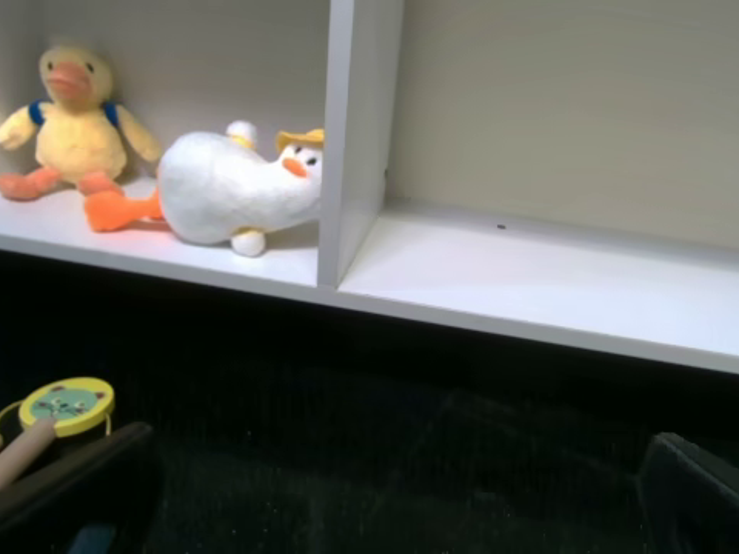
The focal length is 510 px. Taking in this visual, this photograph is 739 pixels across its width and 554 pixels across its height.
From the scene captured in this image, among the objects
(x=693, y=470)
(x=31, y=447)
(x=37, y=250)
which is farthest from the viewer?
(x=37, y=250)

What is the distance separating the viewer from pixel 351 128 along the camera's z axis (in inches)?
11.36

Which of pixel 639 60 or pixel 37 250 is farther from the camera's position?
pixel 639 60

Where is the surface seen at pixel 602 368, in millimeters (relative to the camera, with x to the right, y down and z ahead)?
(195, 77, 408)

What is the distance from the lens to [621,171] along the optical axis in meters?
0.417

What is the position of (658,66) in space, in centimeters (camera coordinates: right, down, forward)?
(22.5, -16.4, 37.7)

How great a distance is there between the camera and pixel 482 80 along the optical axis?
0.409 m

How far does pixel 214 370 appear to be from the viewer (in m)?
0.386

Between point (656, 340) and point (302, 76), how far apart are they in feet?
1.085

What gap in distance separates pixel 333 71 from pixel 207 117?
229 millimetres

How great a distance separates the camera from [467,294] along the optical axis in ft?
1.058

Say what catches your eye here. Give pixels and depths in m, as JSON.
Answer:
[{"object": "rattle", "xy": [45, 423], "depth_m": 0.301}]

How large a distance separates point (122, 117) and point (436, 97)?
26.9 cm

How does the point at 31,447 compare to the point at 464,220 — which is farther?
the point at 464,220

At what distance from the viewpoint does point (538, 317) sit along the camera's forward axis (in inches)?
11.90

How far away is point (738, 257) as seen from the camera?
0.409 m

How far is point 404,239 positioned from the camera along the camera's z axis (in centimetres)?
39.6

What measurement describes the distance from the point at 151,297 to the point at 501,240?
319 millimetres
